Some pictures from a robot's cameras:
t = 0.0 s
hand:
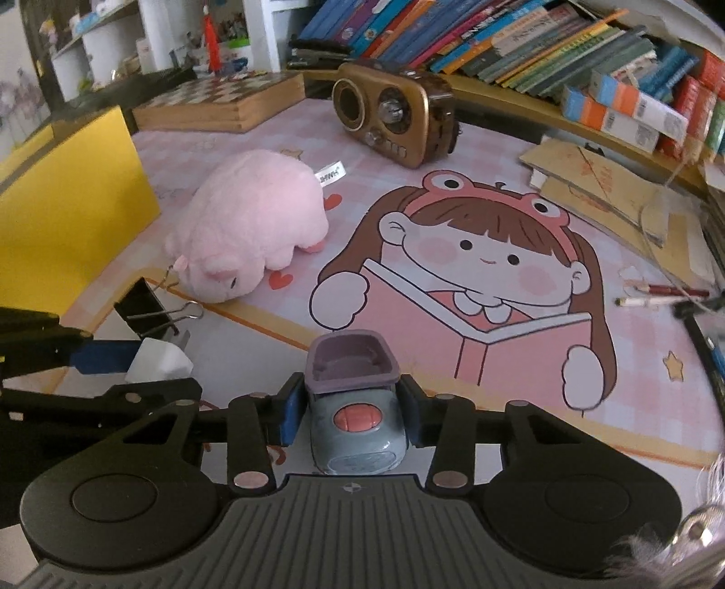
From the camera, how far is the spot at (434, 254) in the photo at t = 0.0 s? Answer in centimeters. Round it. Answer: The depth is 23 cm.
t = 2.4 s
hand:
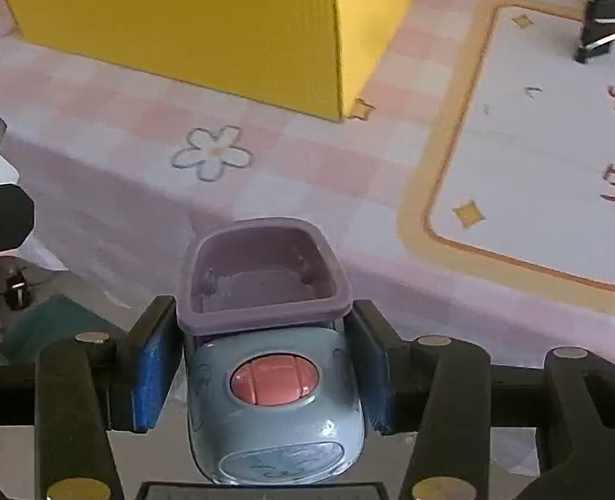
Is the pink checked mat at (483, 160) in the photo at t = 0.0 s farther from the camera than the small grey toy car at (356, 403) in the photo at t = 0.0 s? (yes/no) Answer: Yes.
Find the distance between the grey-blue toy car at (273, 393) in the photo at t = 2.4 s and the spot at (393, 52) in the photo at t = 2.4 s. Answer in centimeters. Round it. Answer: roughly 27 cm
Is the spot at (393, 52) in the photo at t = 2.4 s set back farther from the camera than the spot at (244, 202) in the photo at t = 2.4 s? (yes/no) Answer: Yes.
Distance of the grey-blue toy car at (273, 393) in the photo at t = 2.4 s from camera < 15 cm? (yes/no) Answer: Yes.
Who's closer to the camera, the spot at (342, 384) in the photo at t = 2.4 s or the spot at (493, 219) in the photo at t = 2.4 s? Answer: I'd say the spot at (342, 384) in the photo at t = 2.4 s.
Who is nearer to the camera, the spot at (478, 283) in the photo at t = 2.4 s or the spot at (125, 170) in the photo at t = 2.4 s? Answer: Going with the spot at (478, 283) in the photo at t = 2.4 s.
